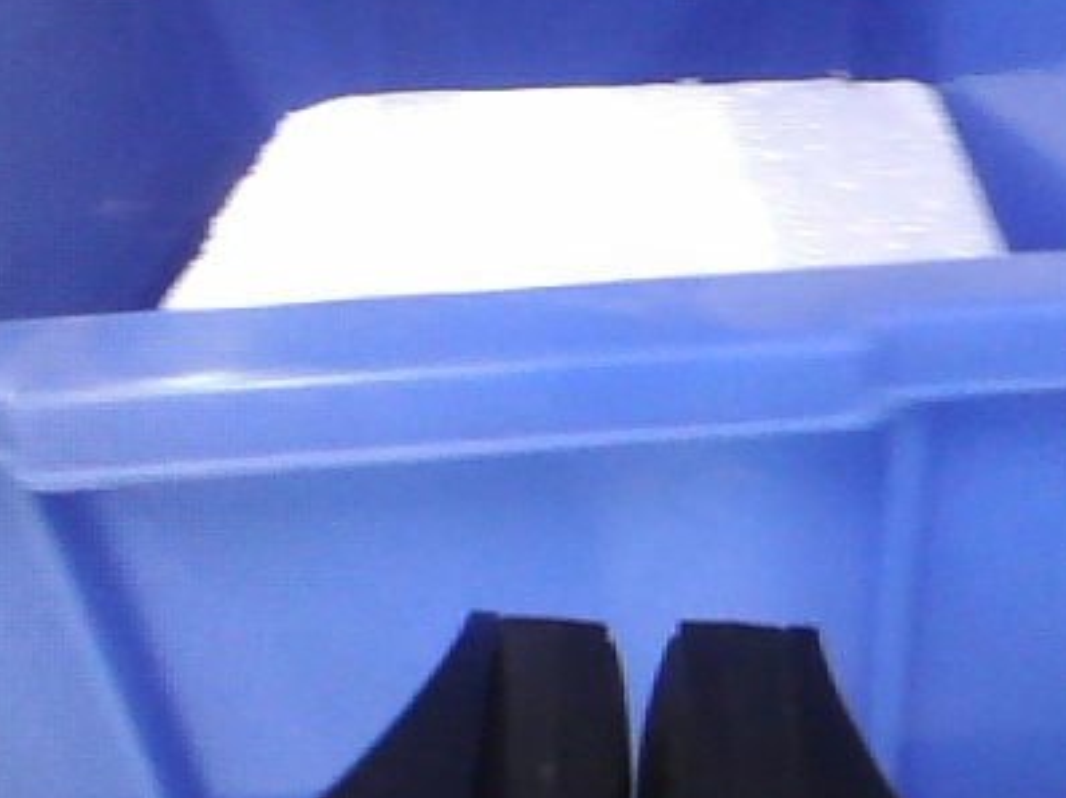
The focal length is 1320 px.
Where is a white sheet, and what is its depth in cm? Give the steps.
Pixel: (603, 183)
Edges: (219, 206), (965, 158)
Apparent span = sqrt((965 - 219)**2 + (206 - 158)**2) = 748 px
Physical span ~ 24.3 cm
Depth = focal length * physical span / apparent span = 1320 * 24.3 / 748 = 42.9 cm
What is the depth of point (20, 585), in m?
0.216
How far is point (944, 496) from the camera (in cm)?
21.4
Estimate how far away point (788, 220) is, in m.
0.408
